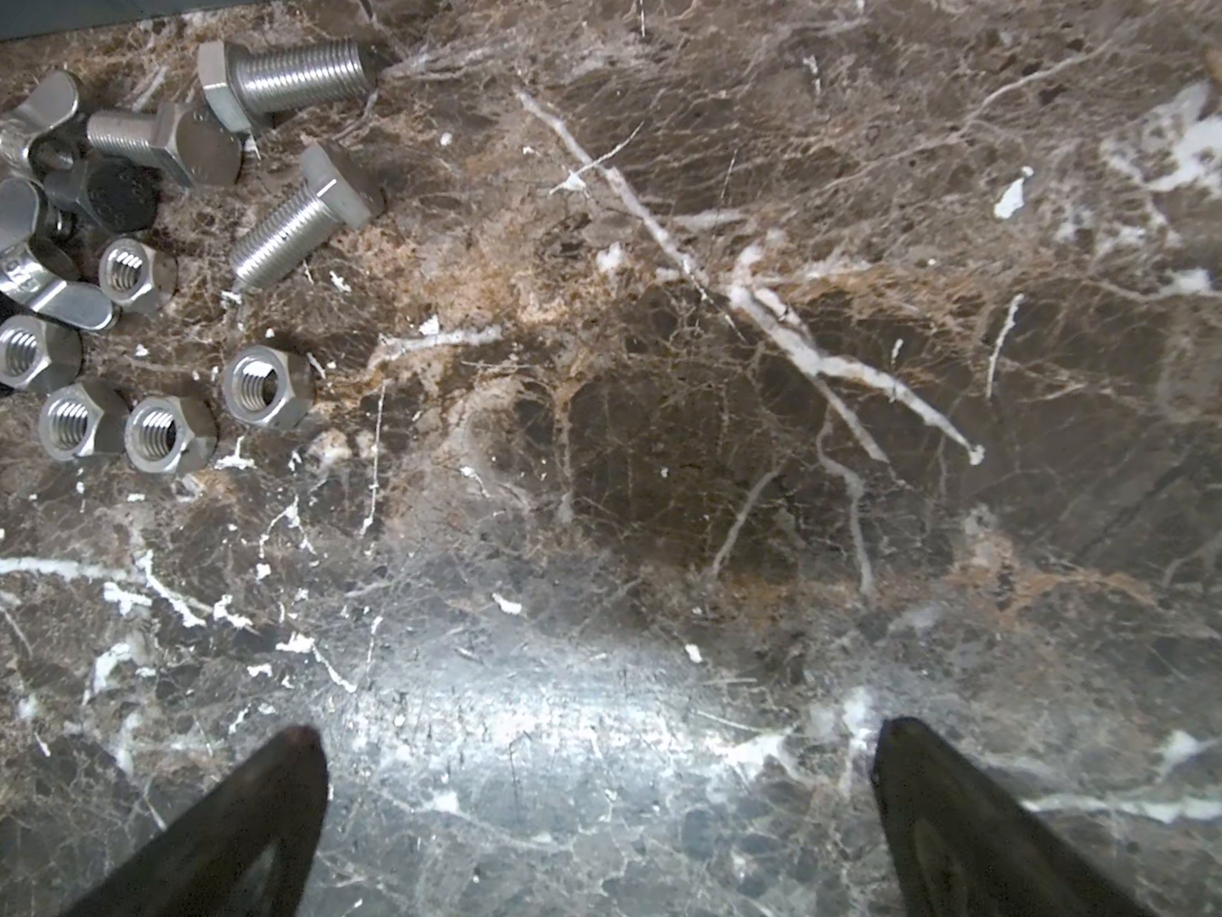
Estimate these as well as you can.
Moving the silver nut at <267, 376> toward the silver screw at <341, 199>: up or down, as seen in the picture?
Up
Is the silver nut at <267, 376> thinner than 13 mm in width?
No
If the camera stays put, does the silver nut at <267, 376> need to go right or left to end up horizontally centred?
Right
